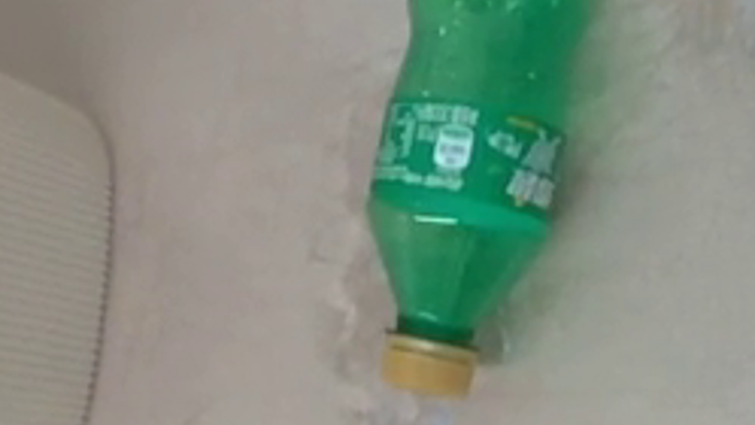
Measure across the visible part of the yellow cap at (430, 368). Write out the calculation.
Real size ≈ 2.9 cm
Edges: (383, 359), (472, 377)
Apparent size = sqrt((472 - 383)^2 + (377 - 359)^2) = 91 px
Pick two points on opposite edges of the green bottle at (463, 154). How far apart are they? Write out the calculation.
Real size ≈ 5.7 cm
Edges: (383, 139), (556, 173)
Apparent size = sqrt((556 - 383)^2 + (173 - 139)^2) = 176 px
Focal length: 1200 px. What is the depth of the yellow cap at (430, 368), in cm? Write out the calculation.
Distance from the camera = focal length * real size / apparent size = 1200 * 2.9 / 91 = 38.2 cm
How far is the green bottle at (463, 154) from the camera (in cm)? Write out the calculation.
Distance from the camera = focal length * real size / apparent size = 1200 * 5.7 / 176 = 38.9 cm
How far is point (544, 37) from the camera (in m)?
0.392
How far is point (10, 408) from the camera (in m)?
0.525
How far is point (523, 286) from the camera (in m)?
0.420
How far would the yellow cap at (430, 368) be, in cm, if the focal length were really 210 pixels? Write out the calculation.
Distance from the camera = focal length * real size / apparent size = 210 * 2.9 / 91 = 6.7 cm
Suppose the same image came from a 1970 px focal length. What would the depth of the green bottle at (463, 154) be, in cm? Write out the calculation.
Distance from the camera = focal length * real size / apparent size = 1970 * 5.7 / 176 = 63.8 cm
